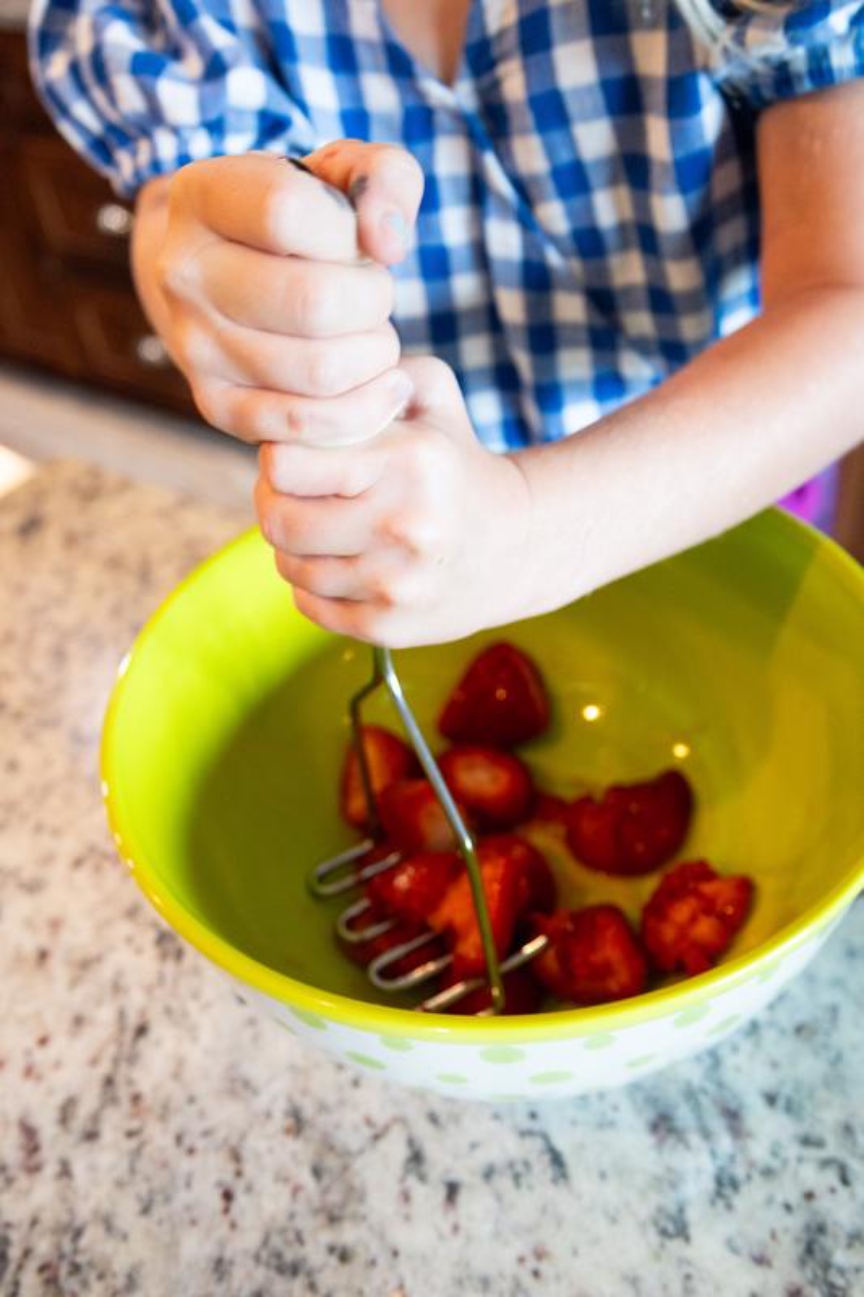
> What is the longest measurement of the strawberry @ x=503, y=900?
My estimate is 41 mm.
